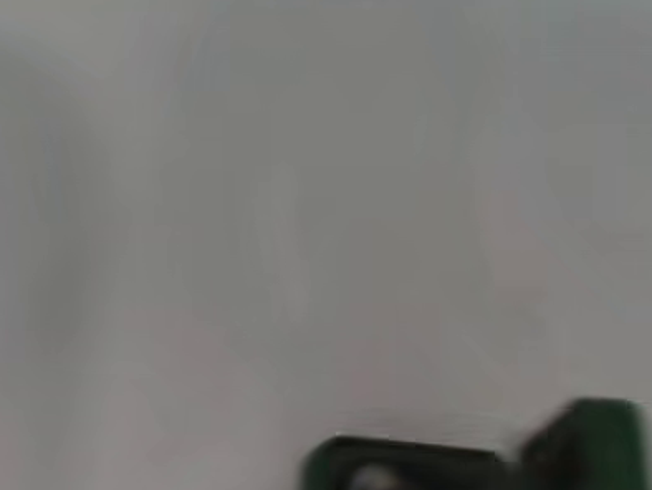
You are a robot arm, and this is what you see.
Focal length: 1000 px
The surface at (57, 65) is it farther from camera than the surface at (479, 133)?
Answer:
Nope
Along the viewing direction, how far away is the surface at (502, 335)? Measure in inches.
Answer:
13.4 inches
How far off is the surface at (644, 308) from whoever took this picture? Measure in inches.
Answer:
14.5 inches
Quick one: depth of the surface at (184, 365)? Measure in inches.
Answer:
11.5 inches
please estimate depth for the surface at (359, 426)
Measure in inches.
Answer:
12.0 inches
